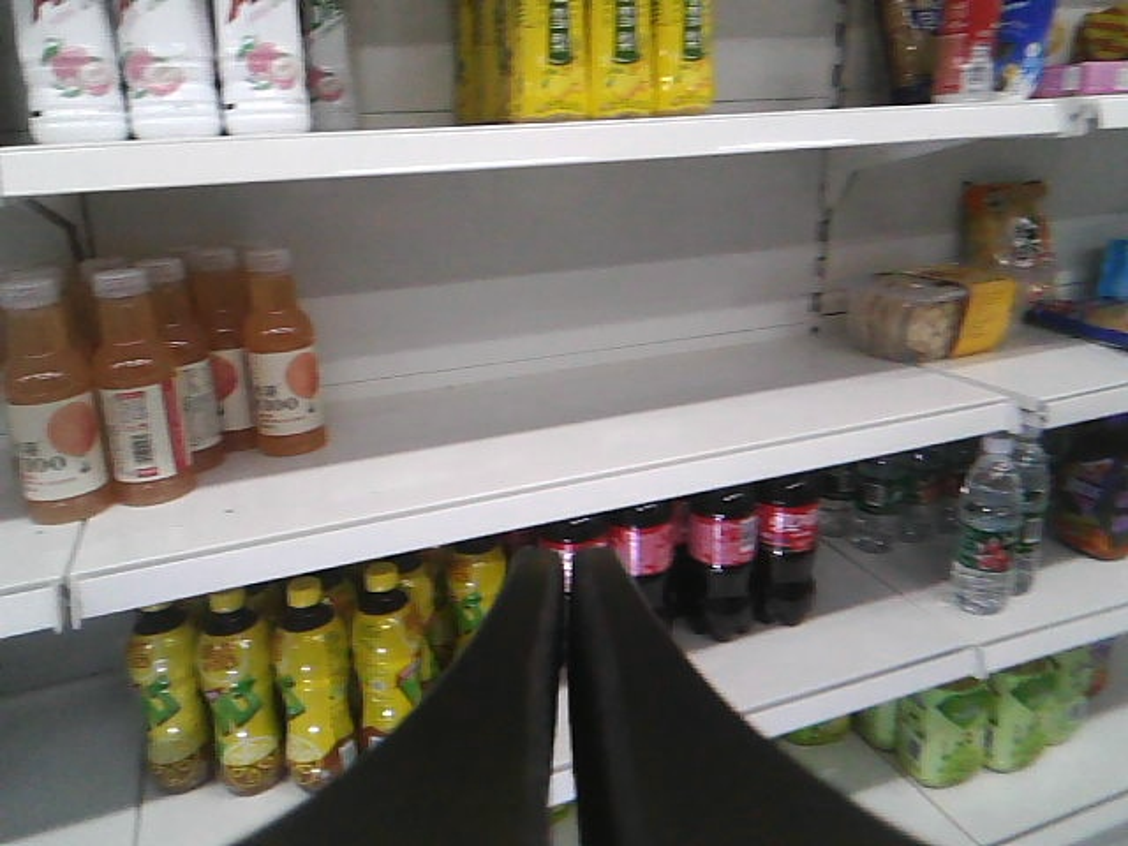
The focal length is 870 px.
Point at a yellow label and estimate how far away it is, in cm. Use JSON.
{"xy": [621, 44], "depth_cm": 75.0}
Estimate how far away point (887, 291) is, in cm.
105.2
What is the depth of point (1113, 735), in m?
1.215
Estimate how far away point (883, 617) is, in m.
1.066
